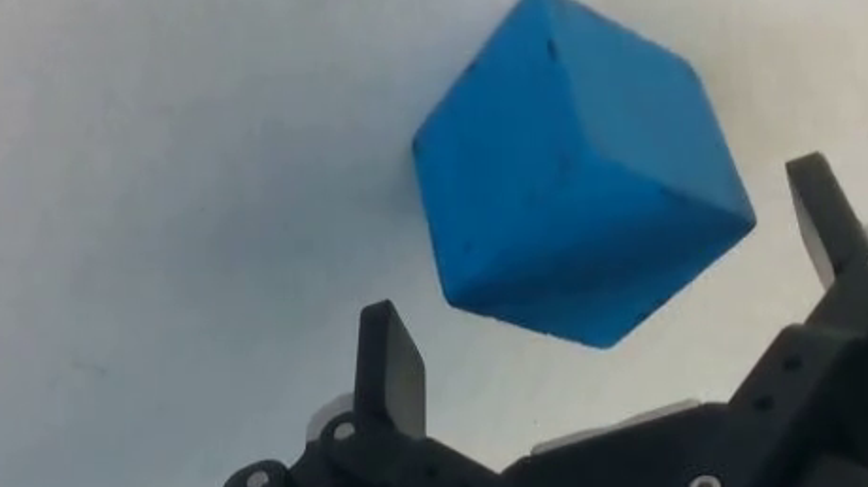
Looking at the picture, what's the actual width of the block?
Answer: 67 mm
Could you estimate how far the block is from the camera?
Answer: 215 mm
